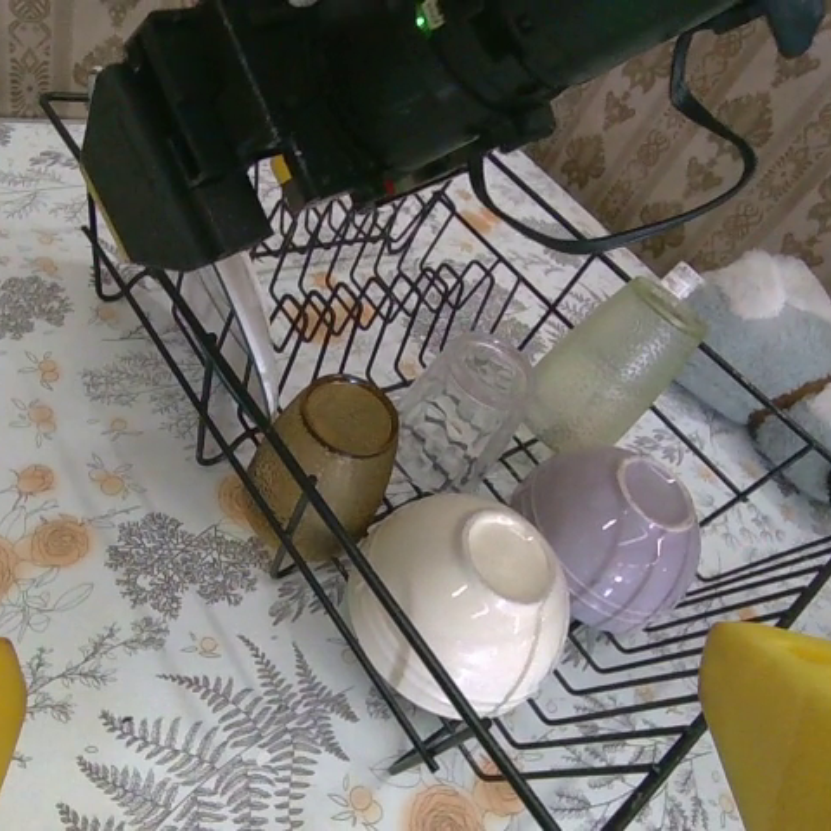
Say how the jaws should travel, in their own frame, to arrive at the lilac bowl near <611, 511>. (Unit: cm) Using the gripper's own axes, the move from the fingertips to the lilac bowl near <611, 511> is 14.3 cm right, 13.4 cm down and 23.7 cm forward.
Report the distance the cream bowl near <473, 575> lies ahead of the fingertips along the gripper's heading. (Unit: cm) 17.1 cm ahead.
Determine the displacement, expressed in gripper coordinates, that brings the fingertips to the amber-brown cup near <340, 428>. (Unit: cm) Move 0.4 cm left, 6.8 cm down and 20.6 cm forward.
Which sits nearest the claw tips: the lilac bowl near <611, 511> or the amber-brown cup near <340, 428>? The closer one is the amber-brown cup.
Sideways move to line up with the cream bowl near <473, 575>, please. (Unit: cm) 5.6 cm right.
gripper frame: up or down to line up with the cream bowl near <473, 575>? For pointing at the cream bowl near <473, 575>, the required vertical shift in the end effector's frame is down.
